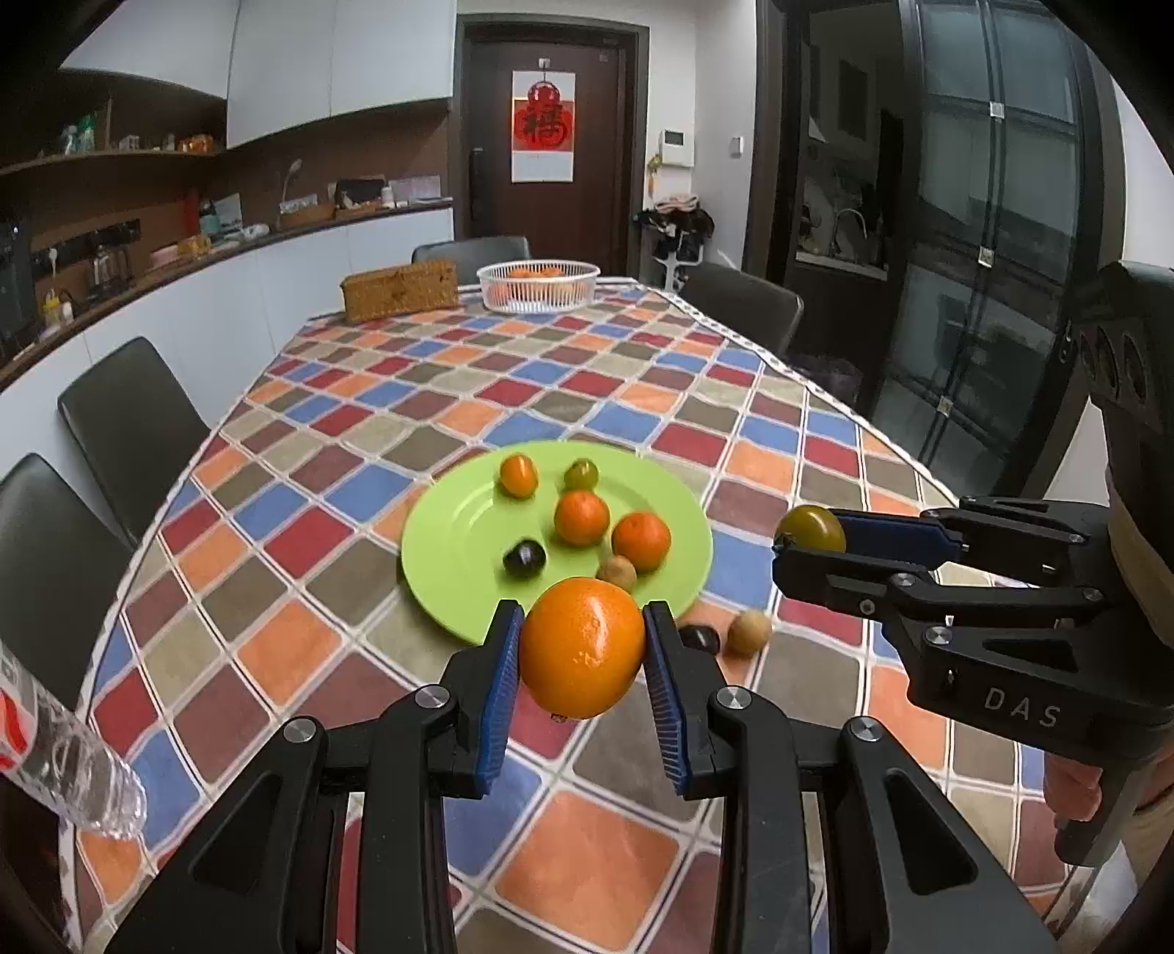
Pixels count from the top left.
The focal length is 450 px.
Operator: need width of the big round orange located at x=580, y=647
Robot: 1.2in
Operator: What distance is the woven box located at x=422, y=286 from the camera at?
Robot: 33.2in
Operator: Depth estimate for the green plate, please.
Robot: 12.8in
